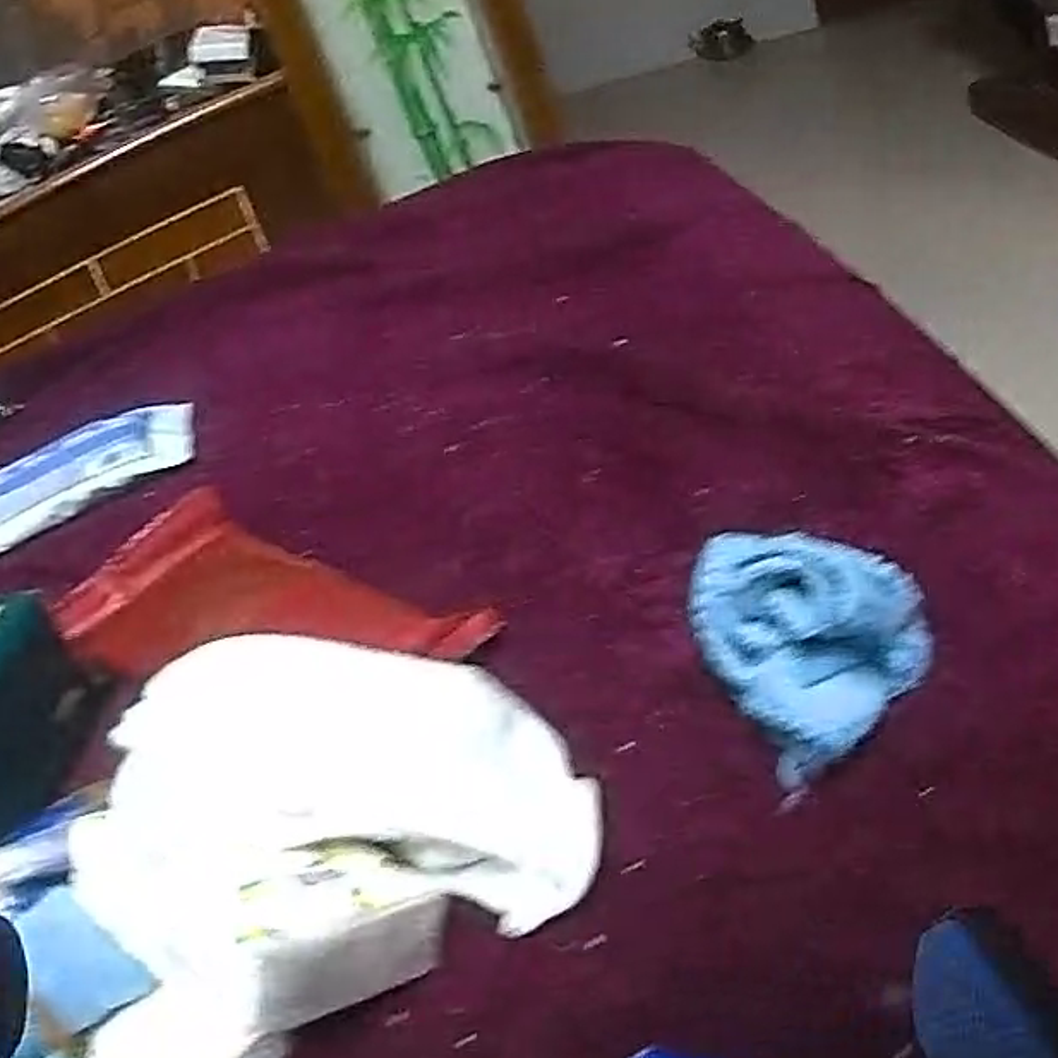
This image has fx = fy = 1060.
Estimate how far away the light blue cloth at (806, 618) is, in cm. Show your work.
Physical span ≈ 5.1 cm
Endpoints: (752, 533), (876, 727)
Apparent span = √((876 - 752)² + (727 - 533)²) = 230 px
Distance from the camera = focal length · physical span / apparent span = 1060 · 5.1 / 230 = 23.5 cm
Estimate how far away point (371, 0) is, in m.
1.220
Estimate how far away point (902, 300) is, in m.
1.915
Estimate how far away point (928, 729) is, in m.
0.229
